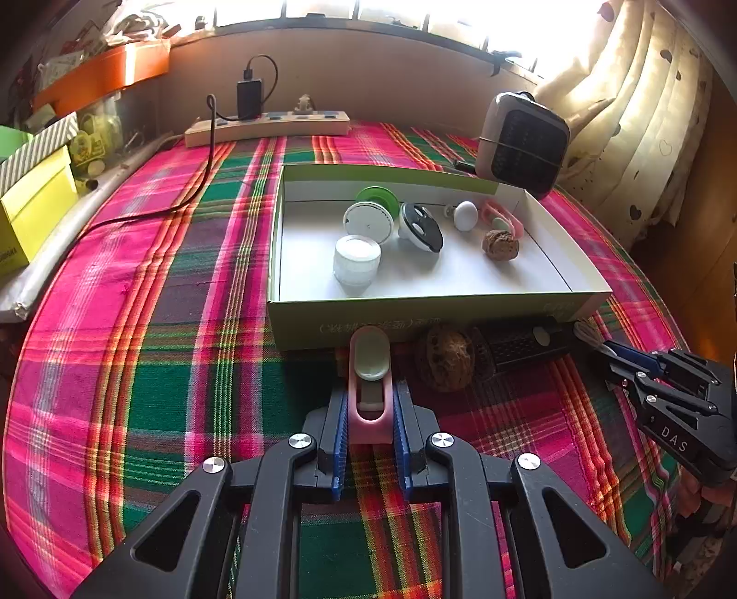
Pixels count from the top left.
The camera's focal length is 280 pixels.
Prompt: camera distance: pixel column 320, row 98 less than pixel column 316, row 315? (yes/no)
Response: No.

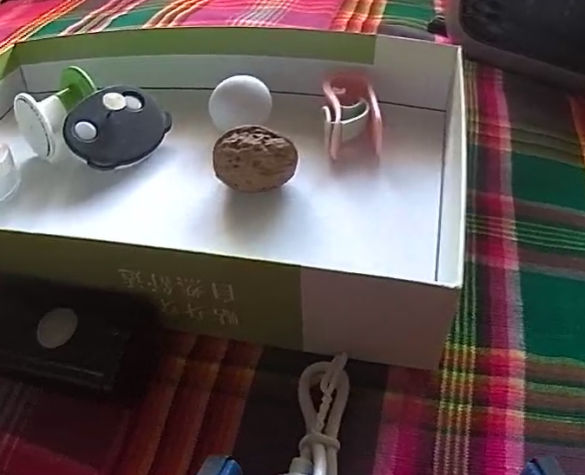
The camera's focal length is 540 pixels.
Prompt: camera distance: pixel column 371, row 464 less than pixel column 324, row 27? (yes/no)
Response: Yes.

